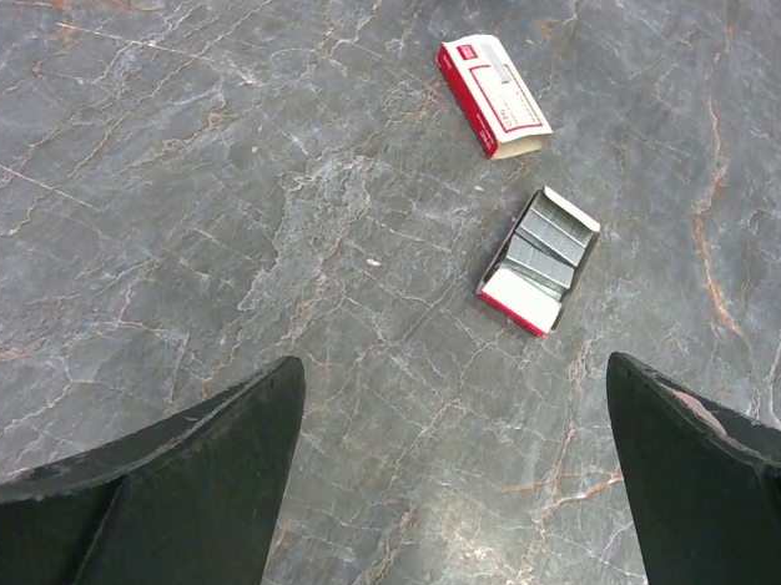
A ruler laid along the box at (512, 127) would read about 0.07 m.
As far as I can tell, the box at (512, 127) is 0.28 m from the camera.
